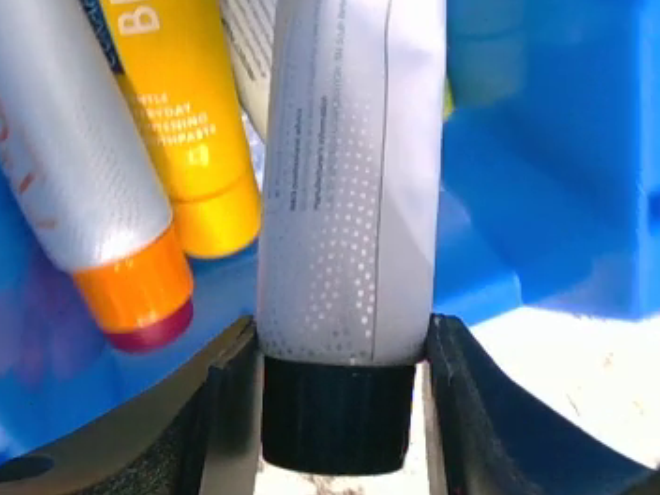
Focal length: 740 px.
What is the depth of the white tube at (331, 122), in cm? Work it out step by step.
True span ~ 3.1 cm
Edges: (271, 119), (439, 128)
Apparent span = sqrt((439 - 271)**2 + (128 - 119)**2) = 168 px
Distance from the camera = focal length * true span / apparent span = 740 * 3.1 / 168 = 13.7 cm
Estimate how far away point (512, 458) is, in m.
0.076
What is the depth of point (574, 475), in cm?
7.0
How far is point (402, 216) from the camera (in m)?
0.132
